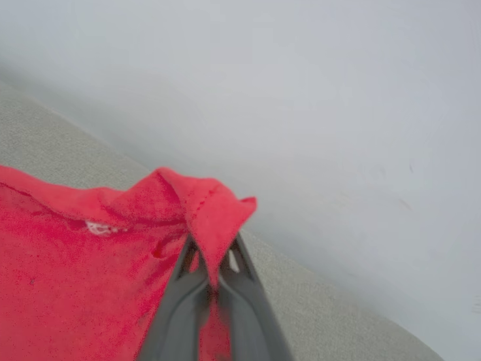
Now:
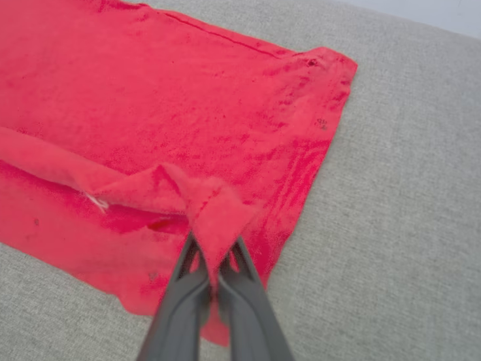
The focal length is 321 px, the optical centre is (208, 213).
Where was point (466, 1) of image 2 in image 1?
[366, 241]
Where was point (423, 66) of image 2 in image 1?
[300, 341]
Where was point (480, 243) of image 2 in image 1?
out of view
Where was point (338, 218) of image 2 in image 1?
out of view
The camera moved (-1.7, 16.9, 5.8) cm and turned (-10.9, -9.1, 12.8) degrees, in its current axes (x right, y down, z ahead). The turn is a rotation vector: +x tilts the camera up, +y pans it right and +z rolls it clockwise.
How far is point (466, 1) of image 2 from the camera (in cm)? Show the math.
Match in image 1: (366, 241)
Lens distortion: too large to triangulate
Depth ≈ 41.1 cm
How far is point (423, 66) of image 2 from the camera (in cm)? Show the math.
Match in image 1: (300, 341)
Lens distortion: too large to triangulate
Depth ≈ 27.3 cm
